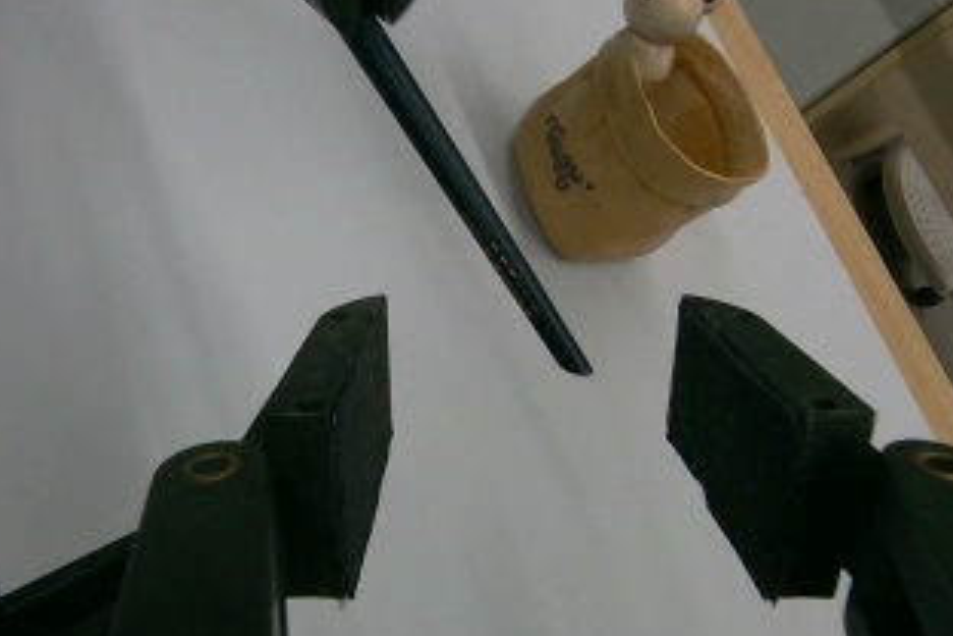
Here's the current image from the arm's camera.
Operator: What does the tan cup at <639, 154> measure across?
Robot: Approx. 9.8 cm
